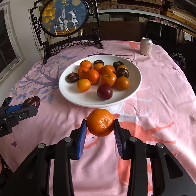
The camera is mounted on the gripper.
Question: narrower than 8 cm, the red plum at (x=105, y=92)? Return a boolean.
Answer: True

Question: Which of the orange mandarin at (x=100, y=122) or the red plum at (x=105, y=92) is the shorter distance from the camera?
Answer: The orange mandarin.

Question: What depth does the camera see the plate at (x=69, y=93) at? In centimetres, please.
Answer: Roughly 25.4 cm.

